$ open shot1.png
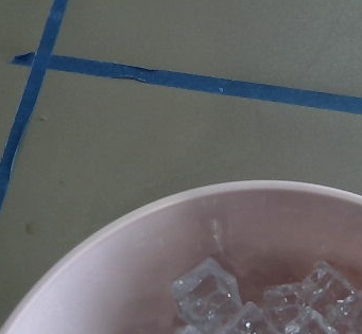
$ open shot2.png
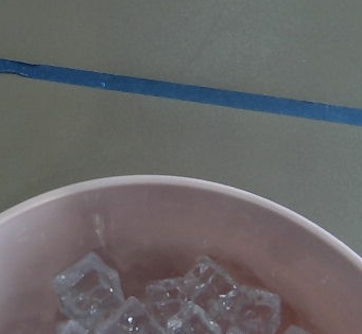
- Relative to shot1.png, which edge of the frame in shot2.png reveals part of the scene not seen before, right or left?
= right
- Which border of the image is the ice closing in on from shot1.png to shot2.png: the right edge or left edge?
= left edge
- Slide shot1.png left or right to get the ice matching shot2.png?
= left
